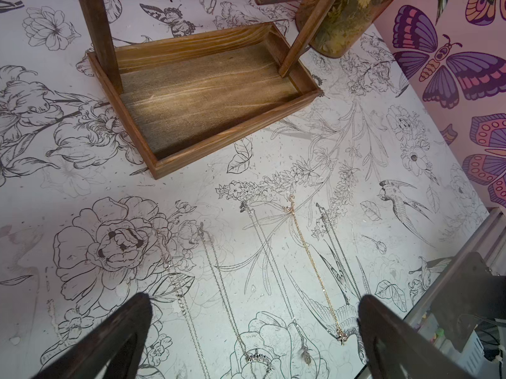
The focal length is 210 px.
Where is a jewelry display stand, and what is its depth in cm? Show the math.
Pixel: (194, 91)
Edge pixels: (103, 89), (320, 89)
Size in the image = 320 - 103 = 217 px
Real size ~ 31.8 cm
Depth = focal length * real size / size in the image = 210 * 31.8 / 217 = 30.8 cm
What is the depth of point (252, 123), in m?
0.297
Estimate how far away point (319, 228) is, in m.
0.327
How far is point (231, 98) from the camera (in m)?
0.339
